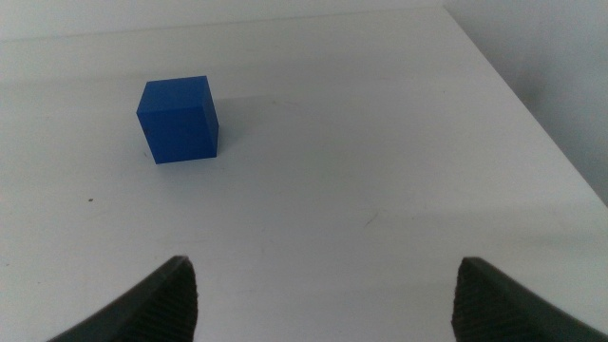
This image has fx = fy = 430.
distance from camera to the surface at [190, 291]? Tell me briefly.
4.3 in.
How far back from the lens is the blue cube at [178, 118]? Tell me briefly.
About 13.4 in.
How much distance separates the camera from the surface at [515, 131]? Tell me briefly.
Maybe 14.7 in.
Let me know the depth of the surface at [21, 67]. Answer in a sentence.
Its depth is about 20.9 in.
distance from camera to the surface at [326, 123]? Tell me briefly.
About 15.8 in.
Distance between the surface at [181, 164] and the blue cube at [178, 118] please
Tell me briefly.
About 1.8 in.
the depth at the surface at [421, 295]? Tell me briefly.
Around 10.2 in.
